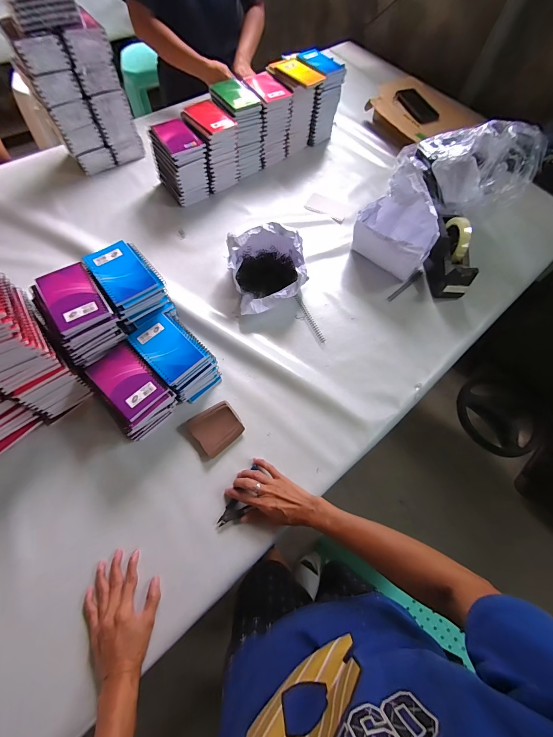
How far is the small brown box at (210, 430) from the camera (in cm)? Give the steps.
Edge pixels: (194, 443), (235, 413)
Actual span ≈ 10.1 cm
Span in the image = √((235 - 194)² + (443 - 413)²) = 51 px
Focal length ≈ 300 px
Depth = focal length × actual span / span in the image = 300 × 10.1 / 51 = 59.4 cm
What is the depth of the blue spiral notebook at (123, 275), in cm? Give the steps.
Edge pixels: (106, 247), (142, 300)
Actual span ≈ 11.8 cm
Span in the image = √((142 - 106)² + (300 - 247)²) = 64 px
Depth = focal length × actual span / span in the image = 300 × 11.8 / 64 = 55.3 cm
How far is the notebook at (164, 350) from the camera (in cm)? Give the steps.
Edge pixels: (143, 323), (193, 376)
Actual span ≈ 13.7 cm
Span in the image = √((193 - 143)² + (376 - 323)²) = 73 px
Depth = focal length × actual span / span in the image = 300 × 13.7 / 73 = 56.3 cm
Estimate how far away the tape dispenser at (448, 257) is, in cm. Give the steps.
Edge pixels: (442, 217), (454, 298)
Actual span ≈ 20.6 cm
Span in the image = √((454 - 442)² + (298 - 217)²) = 82 px
Depth = focal length × actual span / span in the image = 300 × 20.6 / 82 = 75.4 cm
